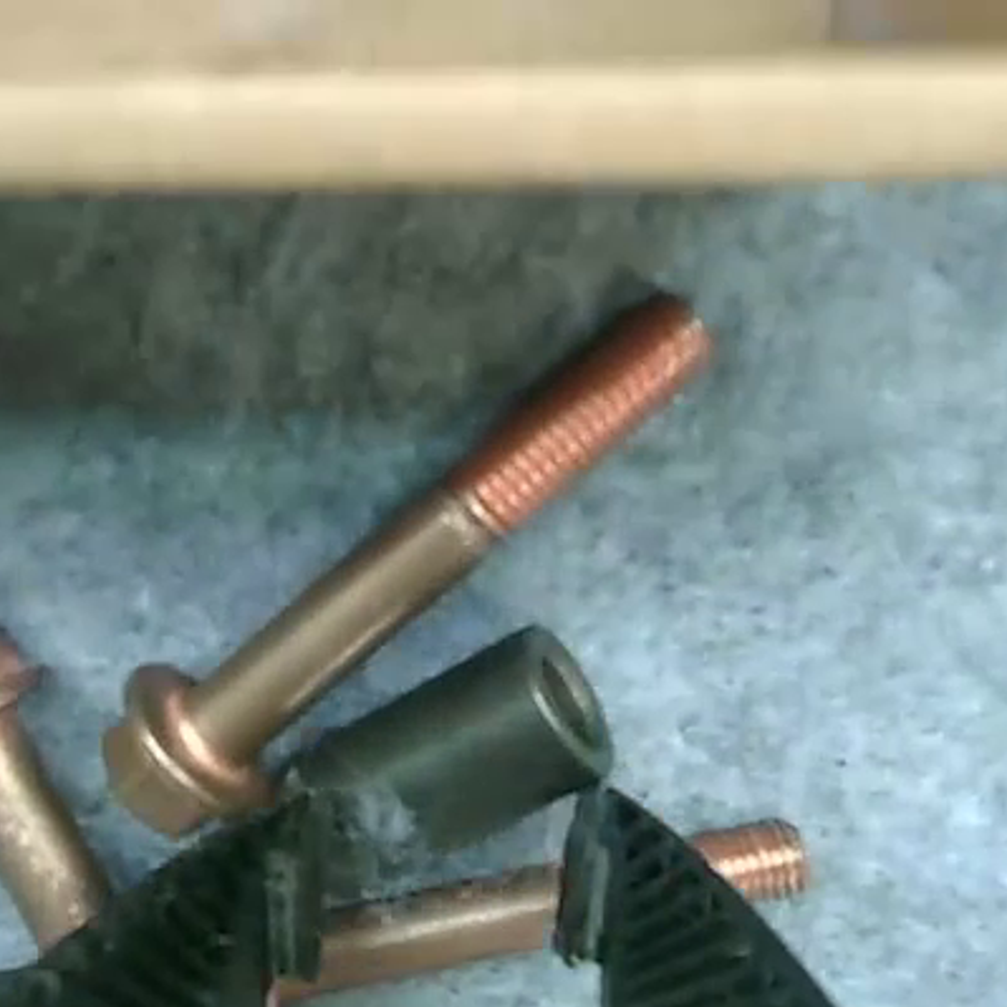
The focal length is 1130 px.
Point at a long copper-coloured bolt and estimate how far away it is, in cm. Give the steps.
Location: (188, 738)
Opposite edges: (117, 796), (677, 390)
Size in pixels = √((677 - 117)² + (796 - 390)²) = 692 px
Physical size ≈ 6.7 cm
Depth = focal length × physical size / size in pixels = 1130 × 6.7 / 692 = 10.9 cm
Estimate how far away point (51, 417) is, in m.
0.108
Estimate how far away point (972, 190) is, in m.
0.103
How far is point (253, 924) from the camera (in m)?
0.106
